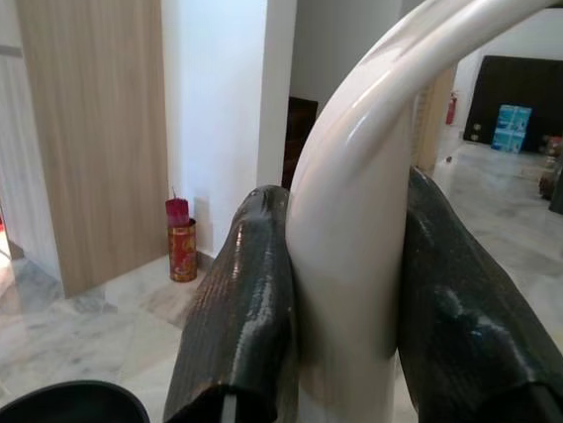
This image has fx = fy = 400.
farther object (the surface at (283, 263) | the surface at (16, 140)): surface at (16, 140)
d(the surface at (53, 115), the surface at (283, 263)) (millimeters): 1274
farthest of the surface at (5, 13) and the surface at (297, 218): surface at (5, 13)
farther of the surface at (314, 336) and the surface at (53, 115): surface at (53, 115)
the surface at (23, 179) z distance from camera (millimeters): 1256
